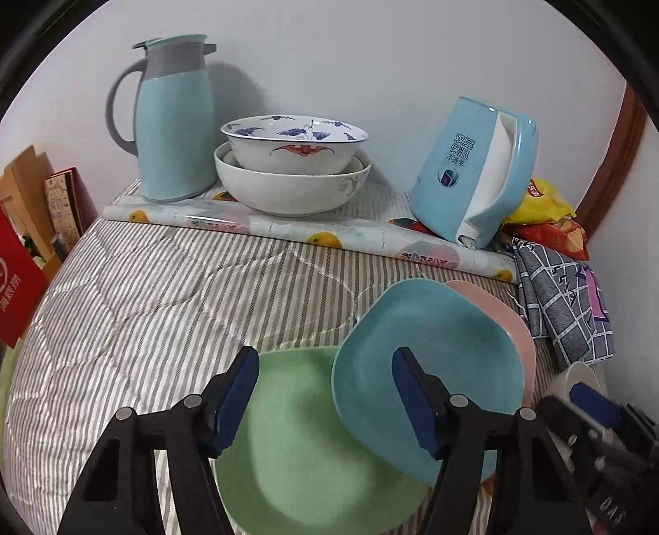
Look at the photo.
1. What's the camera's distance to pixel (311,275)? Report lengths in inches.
10.2
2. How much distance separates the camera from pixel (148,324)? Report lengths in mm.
193
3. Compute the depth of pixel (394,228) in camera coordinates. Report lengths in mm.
296
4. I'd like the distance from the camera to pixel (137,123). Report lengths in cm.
20.7
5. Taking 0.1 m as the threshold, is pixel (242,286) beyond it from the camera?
yes
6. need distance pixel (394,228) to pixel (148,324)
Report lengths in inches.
11.4
